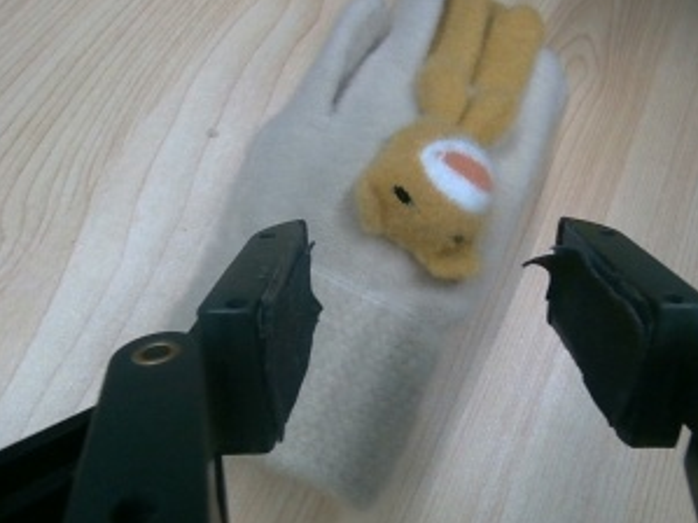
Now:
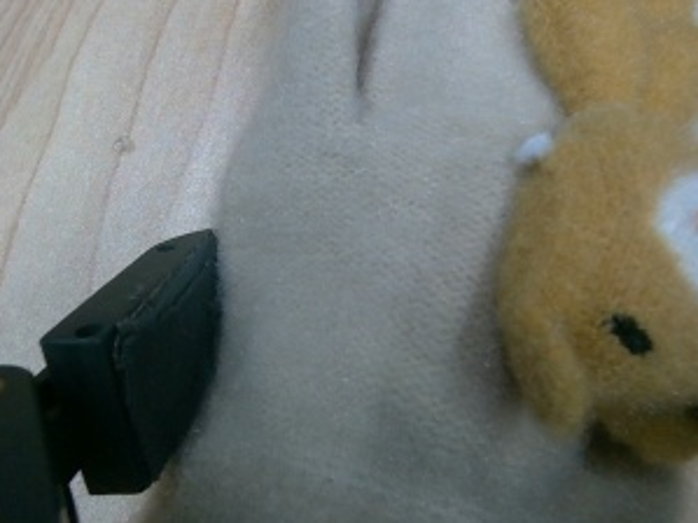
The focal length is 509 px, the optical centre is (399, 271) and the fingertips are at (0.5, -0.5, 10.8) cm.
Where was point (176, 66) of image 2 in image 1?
[246, 94]
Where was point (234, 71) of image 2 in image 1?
[278, 100]
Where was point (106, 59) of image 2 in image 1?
[207, 86]
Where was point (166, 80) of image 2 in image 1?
[240, 101]
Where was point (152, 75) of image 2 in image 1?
[232, 98]
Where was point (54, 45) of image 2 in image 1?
[180, 77]
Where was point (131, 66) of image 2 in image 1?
[221, 92]
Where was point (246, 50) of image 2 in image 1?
[285, 90]
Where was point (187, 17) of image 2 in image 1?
[255, 69]
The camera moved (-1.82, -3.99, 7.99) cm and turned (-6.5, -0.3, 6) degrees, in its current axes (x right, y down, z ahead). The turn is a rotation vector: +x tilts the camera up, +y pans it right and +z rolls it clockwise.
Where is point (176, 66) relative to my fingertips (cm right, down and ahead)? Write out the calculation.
Match in image 1: (246, 94)
Lens distortion: small
Without the rotation = (246, 94) rotated by (6.5, 0.3, -6) degrees = (220, 45)
Disparity in x = 220 - 176 = 44 px
Pixels from centre = 220 - 399 = -179 px
Depth = (focal length × move right - pixels from centre × move ahead) / disparity = (509 × (-1.82) - (-179) × 7.99) / 44 = (-926.38 - (-1430.21)) / 44 = 503.83 / 44 = 11.5 cm
Right of the camera = (x - centre x) × depth / focal length = (176 - 399) × 11.5 / 509 = -5.0 cm
Down from the camera = (y - centre y) × depth / focal length = (66 - 271) × 11.5 / 509 = -4.6 cm
From the fingertips = (right, down, depth) - fingertips = (-5.0, -4.6, 11.5) - (0.5, -0.5, 10.8) = (-5.5, -4.1, 0.7) cm
If I closed now, would that point be between the fingertips? no
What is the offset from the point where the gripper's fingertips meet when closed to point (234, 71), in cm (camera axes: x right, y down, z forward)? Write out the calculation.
Match in image 1: (278, 100)
Lens distortion: small
Without the rotation = (278, 100) rotated by (6.5, 0.3, -6) degrees = (254, 48)
Disparity in y = 48 - 71 = -23 px
Pixels from centre = 48 - 271 = -223 px
Depth = (focal length × move down - pixels from centre × move ahead) / disparity = (509 × (-3.99) - (-223) × 7.99) / (-23) = (-2030.91 - (-1781.77)) / (-23) = -249.14 / (-23) = 10.8 cm
Right of the camera = (x - centre x) × depth / focal length = (234 - 399) × 10.8 / 509 = -3.5 cm
Down from the camera = (y - centre y) × depth / focal length = (71 - 271) × 10.8 / 509 = -4.2 cm
From the fingertips = (right, down, depth) - fingertips = (-3.5, -4.2, 10.8) - (0.5, -0.5, 10.8) = (-4.0, -3.7, 0.0) cm
If I closed now, would that point be between the fingertips? no
